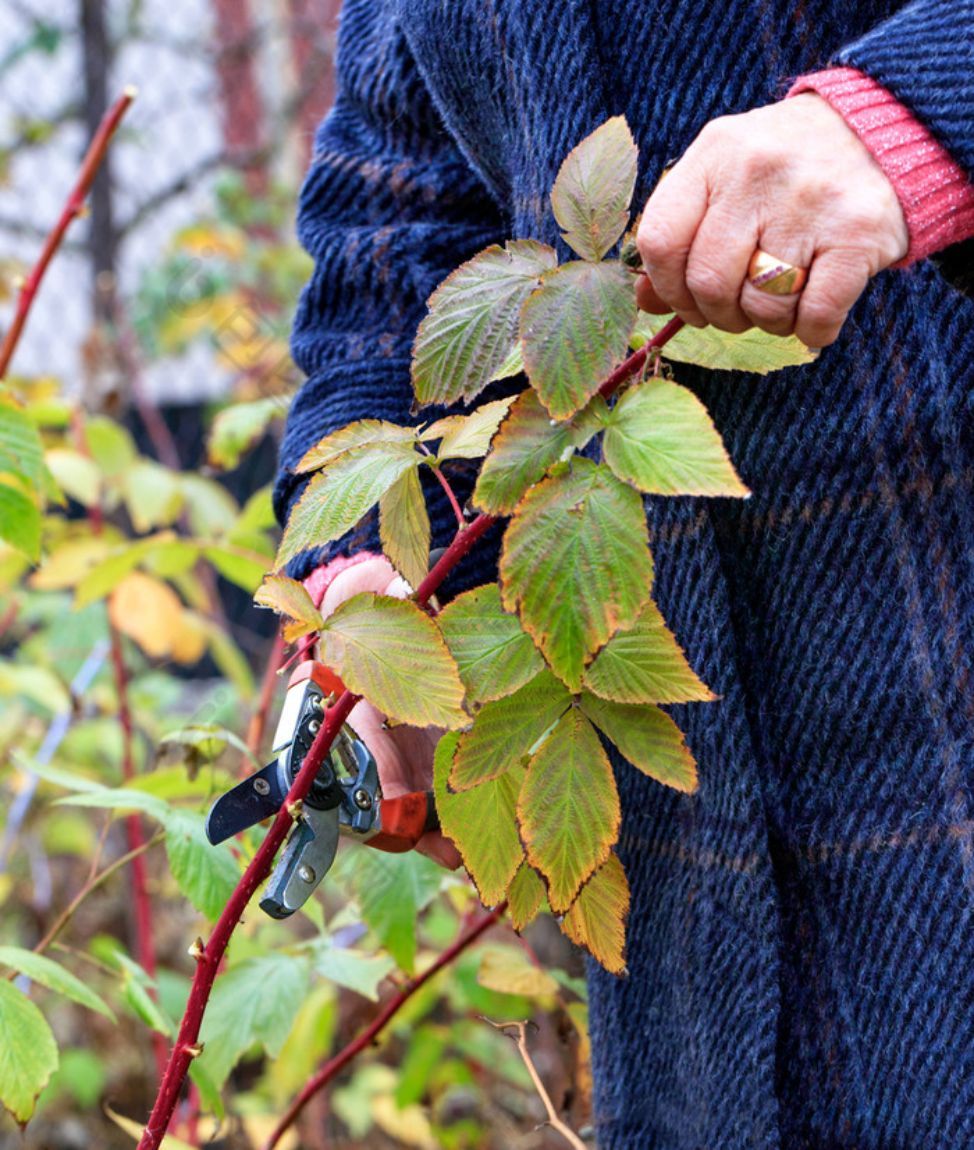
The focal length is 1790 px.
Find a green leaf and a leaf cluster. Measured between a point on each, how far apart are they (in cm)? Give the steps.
Green leaf: at (578, 565), depth ≈ 64.9 cm
Leaf cluster: at (554, 556), depth ≈ 65.0 cm
Difference in the image plane ≈ 0.9 cm
Depth difference = 65.0 - 64.9 = 0.1 cm
Total distance = sqrt(difference in the image plane^2 + depth difference^2) = sqrt(0.9^2 + 0.1^2) = 0.9 cm
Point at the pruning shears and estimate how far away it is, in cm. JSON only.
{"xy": [323, 802], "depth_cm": 78.4}
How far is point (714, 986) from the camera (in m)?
0.838
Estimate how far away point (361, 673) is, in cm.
69.2
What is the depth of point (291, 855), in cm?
76.1
